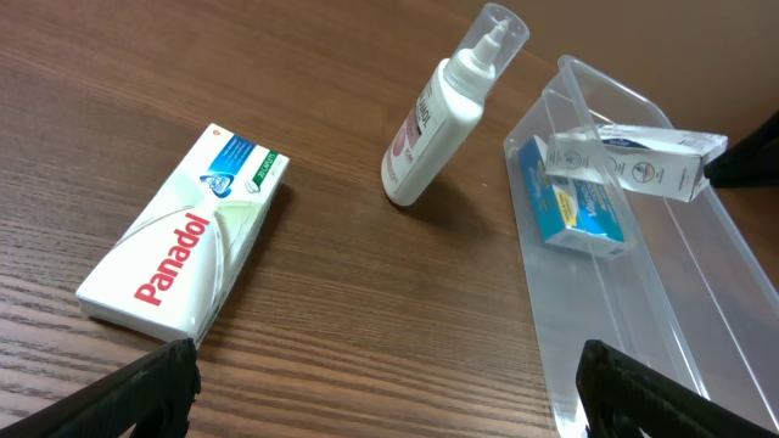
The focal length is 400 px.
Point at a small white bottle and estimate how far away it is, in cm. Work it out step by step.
Pixel: (444, 116)
Endpoints: (424, 90), (477, 122)
Apparent size = √((477 - 424)² + (122 - 90)²) = 62 px
True size ≈ 3.9 cm
Distance = focal length · true size / apparent size = 400 · 3.9 / 62 = 25.2 cm
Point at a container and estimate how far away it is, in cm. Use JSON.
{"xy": [699, 310], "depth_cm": 29.7}
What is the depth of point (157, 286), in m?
0.175
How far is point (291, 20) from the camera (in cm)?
37.8
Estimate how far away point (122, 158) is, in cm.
22.6
